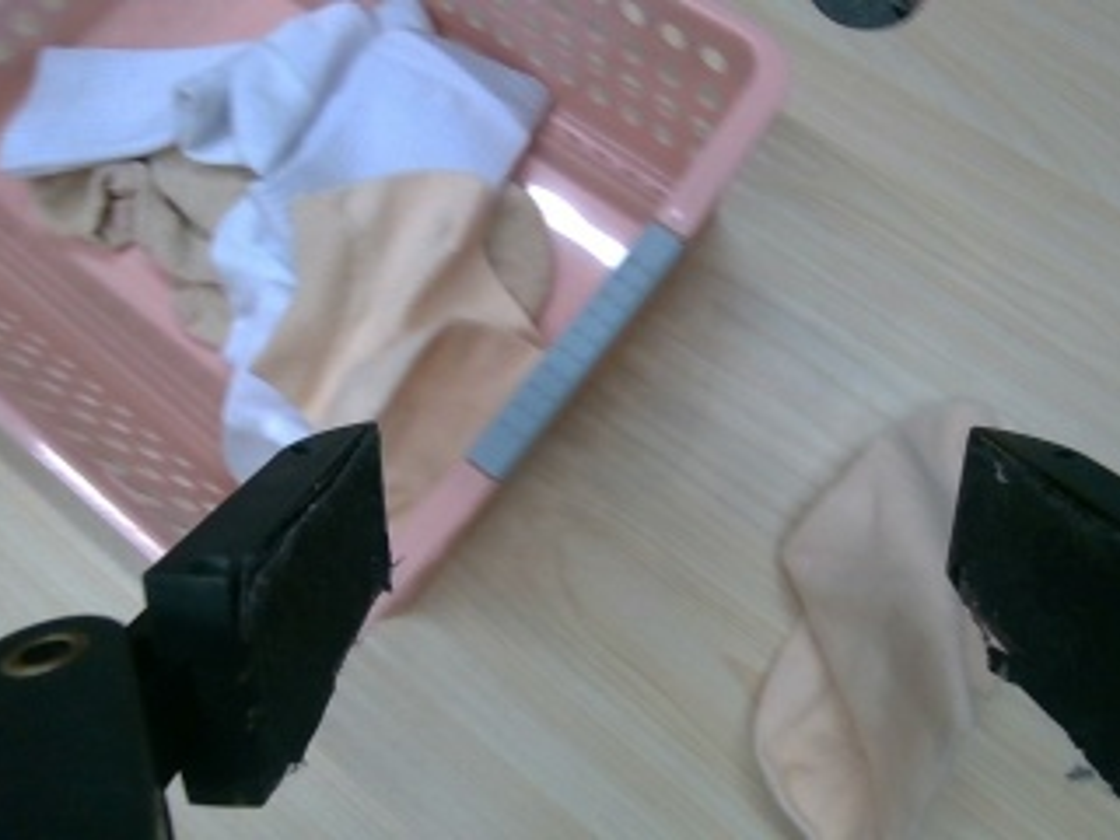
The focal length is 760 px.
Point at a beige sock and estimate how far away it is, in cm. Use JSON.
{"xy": [404, 348], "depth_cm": 22.4}
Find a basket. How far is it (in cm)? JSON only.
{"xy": [33, 313], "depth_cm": 28.9}
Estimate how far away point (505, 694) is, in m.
0.25
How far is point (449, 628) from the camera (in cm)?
25.7
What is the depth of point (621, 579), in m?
0.26
